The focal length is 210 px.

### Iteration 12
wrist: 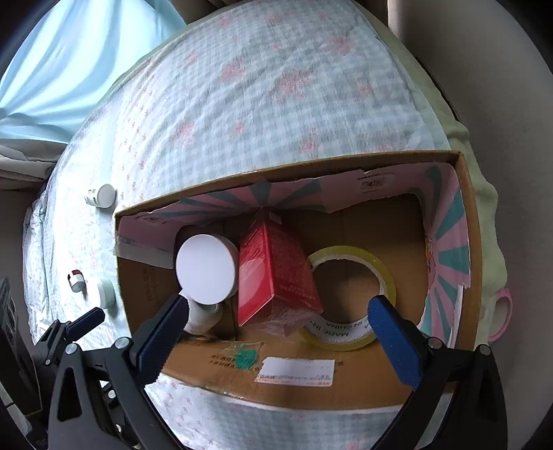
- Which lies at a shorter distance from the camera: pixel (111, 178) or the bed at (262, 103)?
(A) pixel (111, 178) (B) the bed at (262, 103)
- (B) the bed at (262, 103)
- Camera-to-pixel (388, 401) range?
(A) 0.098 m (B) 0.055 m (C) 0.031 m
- (A) 0.098 m
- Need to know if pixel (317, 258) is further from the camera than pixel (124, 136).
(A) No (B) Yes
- (A) No

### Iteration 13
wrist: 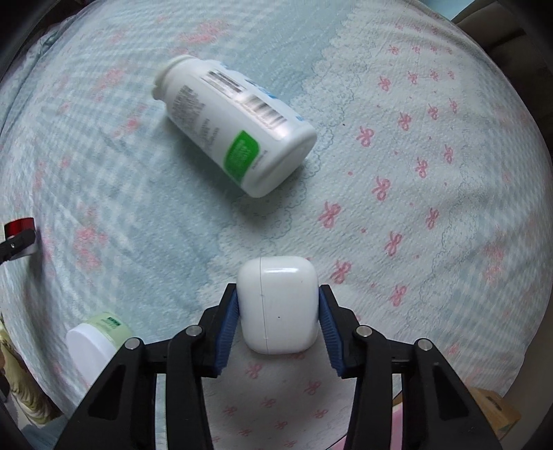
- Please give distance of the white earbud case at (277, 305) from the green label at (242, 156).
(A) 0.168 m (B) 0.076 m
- (B) 0.076 m
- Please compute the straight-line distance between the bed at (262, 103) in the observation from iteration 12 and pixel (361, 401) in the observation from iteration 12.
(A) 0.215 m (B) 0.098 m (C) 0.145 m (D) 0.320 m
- (D) 0.320 m
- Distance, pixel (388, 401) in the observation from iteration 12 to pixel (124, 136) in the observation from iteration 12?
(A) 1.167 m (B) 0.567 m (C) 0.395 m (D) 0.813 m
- (B) 0.567 m
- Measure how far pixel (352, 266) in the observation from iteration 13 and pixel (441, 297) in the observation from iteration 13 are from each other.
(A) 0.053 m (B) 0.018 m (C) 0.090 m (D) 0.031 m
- (C) 0.090 m
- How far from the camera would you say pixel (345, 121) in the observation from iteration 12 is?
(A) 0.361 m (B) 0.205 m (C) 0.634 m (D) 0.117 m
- (B) 0.205 m
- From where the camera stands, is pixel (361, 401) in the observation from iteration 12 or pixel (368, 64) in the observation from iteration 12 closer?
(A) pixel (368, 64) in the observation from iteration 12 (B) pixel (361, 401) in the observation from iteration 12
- (B) pixel (361, 401) in the observation from iteration 12
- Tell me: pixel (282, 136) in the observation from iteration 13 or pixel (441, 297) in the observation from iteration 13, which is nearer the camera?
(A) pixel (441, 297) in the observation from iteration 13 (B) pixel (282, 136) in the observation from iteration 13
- (B) pixel (282, 136) in the observation from iteration 13
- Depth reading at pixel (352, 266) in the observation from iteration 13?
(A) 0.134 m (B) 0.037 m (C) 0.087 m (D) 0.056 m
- (A) 0.134 m
